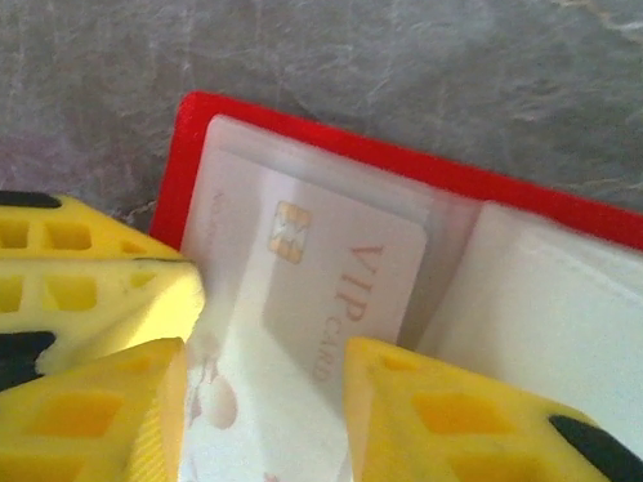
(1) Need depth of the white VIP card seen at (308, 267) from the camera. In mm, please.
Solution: Around 102 mm.
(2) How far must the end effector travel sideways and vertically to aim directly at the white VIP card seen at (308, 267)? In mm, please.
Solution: Just 9 mm to the right and 11 mm up.
